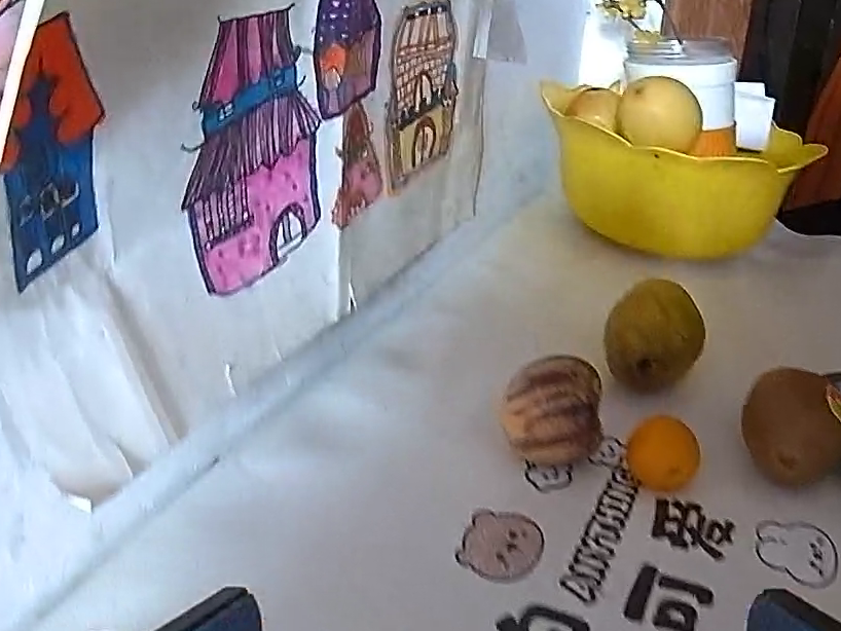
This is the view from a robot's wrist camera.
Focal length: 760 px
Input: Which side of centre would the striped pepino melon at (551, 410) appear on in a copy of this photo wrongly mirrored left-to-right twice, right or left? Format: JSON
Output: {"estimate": "right"}
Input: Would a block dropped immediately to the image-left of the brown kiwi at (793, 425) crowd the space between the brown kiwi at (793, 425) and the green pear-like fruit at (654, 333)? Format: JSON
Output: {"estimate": "yes"}
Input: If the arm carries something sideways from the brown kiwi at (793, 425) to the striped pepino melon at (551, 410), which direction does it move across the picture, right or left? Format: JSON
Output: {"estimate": "left"}
